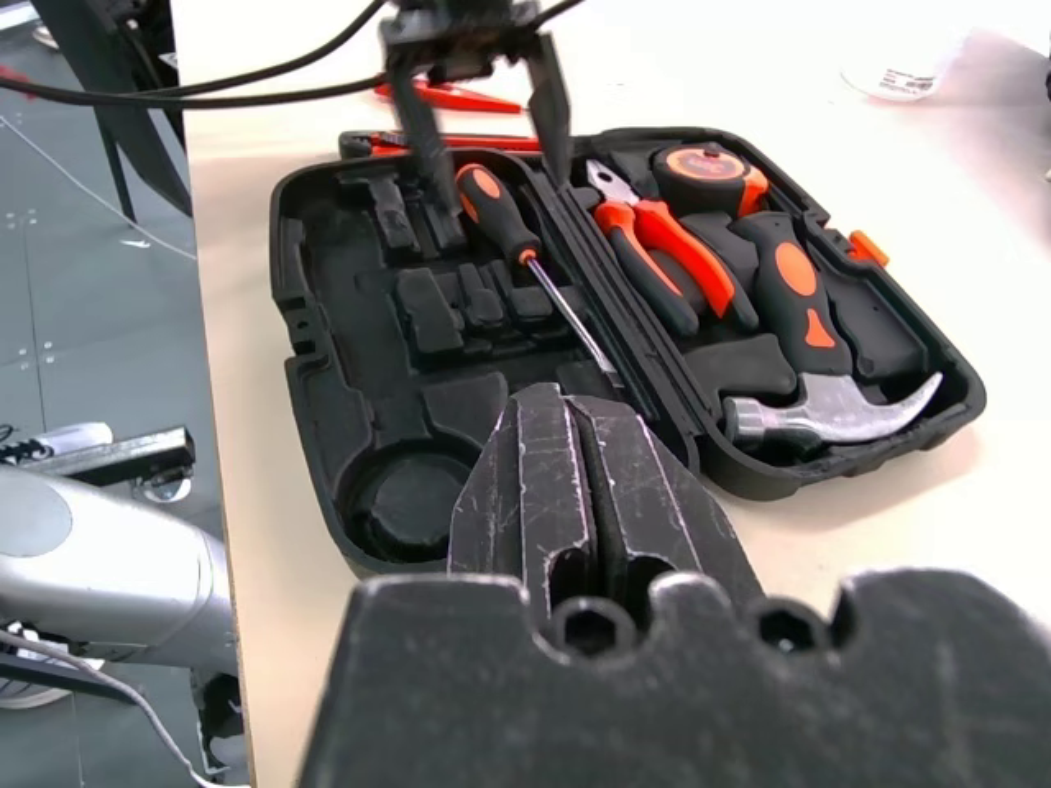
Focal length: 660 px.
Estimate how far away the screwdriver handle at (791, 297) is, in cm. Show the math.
Actual span ≈ 3.3 cm
Endpoints: (760, 310), (823, 285)
Span in pixels = √((823 − 760)² + (310 − 285)²) = 68 px
Distance from the camera = focal length × actual span ÷ span in pixels = 660 × 3.3 ÷ 68 = 32.0 cm
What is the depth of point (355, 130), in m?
0.432
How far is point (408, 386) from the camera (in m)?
0.279
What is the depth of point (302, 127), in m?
0.431
